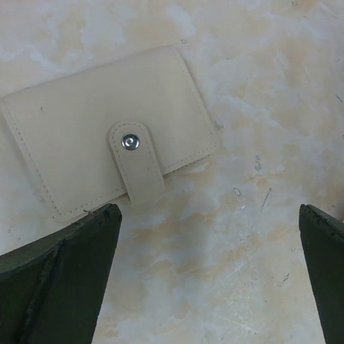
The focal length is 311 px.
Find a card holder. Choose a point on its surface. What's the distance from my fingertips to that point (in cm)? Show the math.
Where the fingertips would meet: pixel (208, 212), depth ~ 14.9 cm
Card holder: pixel (108, 131), depth ~ 17.2 cm
Forward = object depth - fingertip depth = 17.2 - 14.9 = 2.3 cm
Right of the fingertips ~ -5.6 cm
Down from the fingertips ~ -4.2 cm
Total distance = sqrt(forward**2 + right**2 + down**2) = sqrt(2.3**2 + (-5.6)**2 + (-4.2)**2) = 7.4 cm
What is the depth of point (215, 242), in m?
0.201
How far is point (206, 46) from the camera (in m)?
0.217
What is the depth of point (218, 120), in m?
0.213
